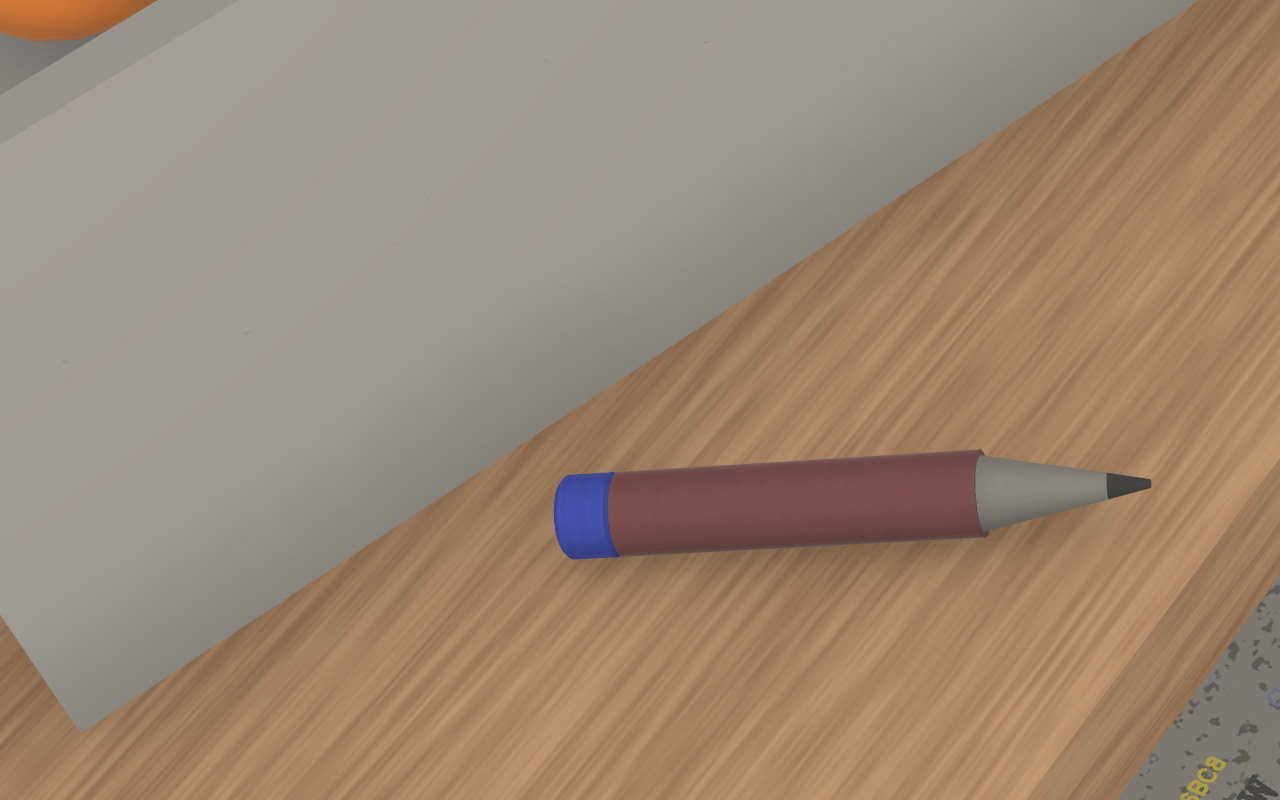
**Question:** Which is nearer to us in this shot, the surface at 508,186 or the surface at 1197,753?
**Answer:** the surface at 508,186

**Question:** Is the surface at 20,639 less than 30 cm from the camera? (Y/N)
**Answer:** N

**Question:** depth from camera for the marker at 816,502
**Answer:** about 52.4 cm

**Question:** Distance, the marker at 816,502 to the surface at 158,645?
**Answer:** about 12.5 cm

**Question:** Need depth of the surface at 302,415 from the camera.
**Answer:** about 53.9 cm

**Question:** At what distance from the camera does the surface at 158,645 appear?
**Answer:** about 55.1 cm

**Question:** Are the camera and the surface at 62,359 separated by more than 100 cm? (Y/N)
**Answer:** N

